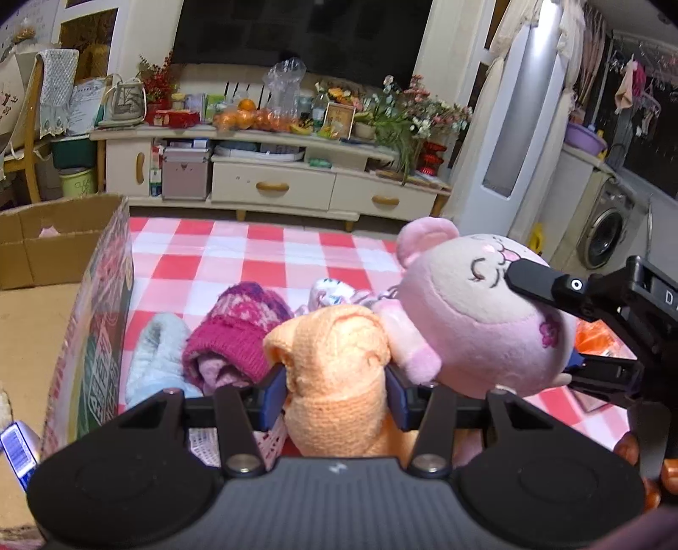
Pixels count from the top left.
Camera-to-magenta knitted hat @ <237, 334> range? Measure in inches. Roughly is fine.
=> 7
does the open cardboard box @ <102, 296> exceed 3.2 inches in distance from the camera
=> Yes
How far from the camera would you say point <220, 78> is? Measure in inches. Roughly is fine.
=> 41
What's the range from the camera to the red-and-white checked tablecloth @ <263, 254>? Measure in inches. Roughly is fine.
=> 14
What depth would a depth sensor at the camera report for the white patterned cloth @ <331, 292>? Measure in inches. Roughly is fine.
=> 10
